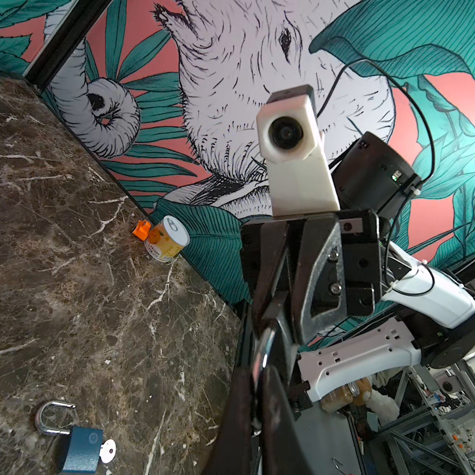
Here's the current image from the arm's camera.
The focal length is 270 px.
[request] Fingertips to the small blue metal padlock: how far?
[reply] about 0.308 meters
